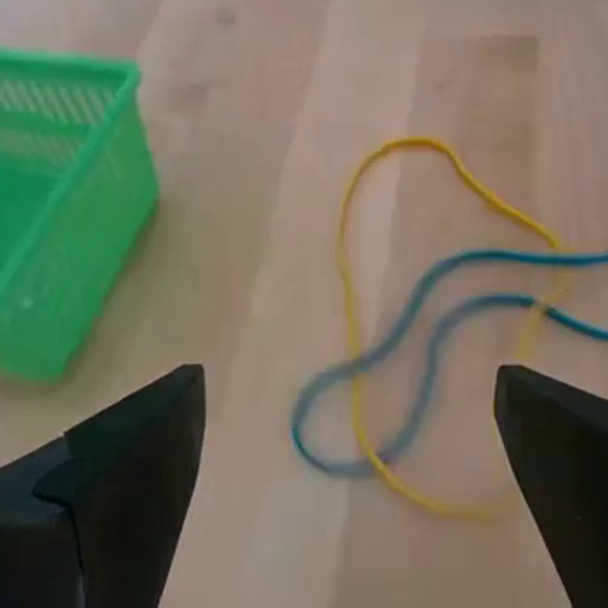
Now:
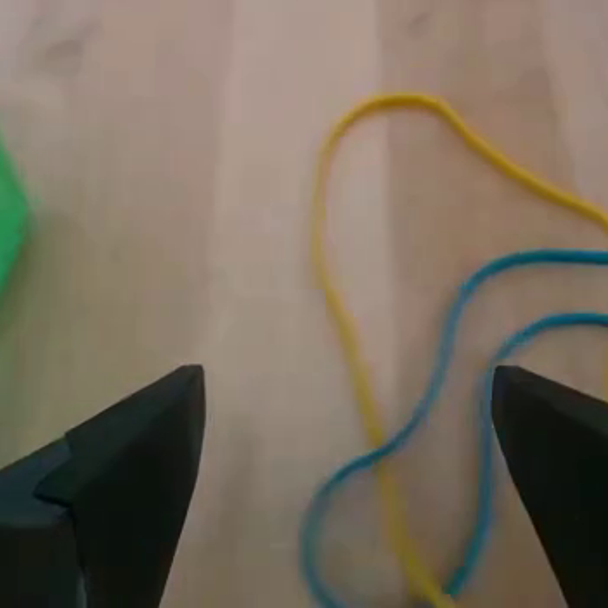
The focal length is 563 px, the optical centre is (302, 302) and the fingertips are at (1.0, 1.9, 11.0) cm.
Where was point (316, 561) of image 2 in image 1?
[301, 431]
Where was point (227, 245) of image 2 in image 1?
[280, 230]
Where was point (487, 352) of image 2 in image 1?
[442, 313]
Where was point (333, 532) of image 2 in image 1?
[315, 413]
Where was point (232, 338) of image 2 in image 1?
[274, 292]
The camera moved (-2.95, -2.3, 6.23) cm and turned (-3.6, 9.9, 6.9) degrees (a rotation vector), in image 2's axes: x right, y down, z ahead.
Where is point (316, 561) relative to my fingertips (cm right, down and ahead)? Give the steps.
Same point in image 1: (301, 431)
Lens distortion: small
Corrected for the turn = (301, 431) rotated by (3.6, -9.9, -6.9) degrees = (217, 401)
Shift in y = 401 − 561 = -160 px
Pixels from centre = 401 − 302 = 99 px
Depth = (focal length × move down − pixels from centre × move ahead) ÷ shift = (563 × (-2.3) − 99 × 6.23) ÷ (-160) = (-1294.9 − 616.77) ÷ (-160) = -1911.67 ÷ (-160) = 11.9 cm
Right of the camera = (x − centre x) × depth ÷ focal length = (316 − 302) × 11.9 ÷ 563 = 0.3 cm
Down from the camera = (y − centre y) × depth ÷ focal length = (561 − 302) × 11.9 ÷ 563 = 5.5 cm
Offset = (right, down, depth) − fingertips = (0.3, 5.5, 11.9) − (1.0, 1.9, 11.0) = (-0.7, 3.6, 0.9) cm
Between the fingers? no
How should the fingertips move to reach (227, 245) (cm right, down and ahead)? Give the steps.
Same point in image 1: (280, 230)
Lens distortion: small
Corrected for the turn = (280, 230) rotated by (3.6, -9.9, -6.9) degrees = (169, 201)
Shift in x = 169 − 227 = -58 px
Pixels from centre = 169 − 302 = -133 px
Depth = (focal length × move right − pixels from centre × move ahead) ÷ shift = (563 × (-2.95) − (-133) × 6.23) ÷ (-58) = (-1660.85 − (-828.59)) ÷ (-58) = -832.26 ÷ (-58) = 14.3 cm
Right of the camera = (x − centre x) × depth ÷ focal length = (227 − 302) × 14.3 ÷ 563 = -1.9 cm
Down from the camera = (y − centre y) × depth ÷ focal length = (245 − 302) × 14.3 ÷ 563 = -1.4 cm
Offset = (right, down, depth) − fingertips = (-1.9, -1.4, 14.3) − (1.0, 1.9, 11.0) = (-2.9, -3.3, 3.3) cm
Between the fingers? no
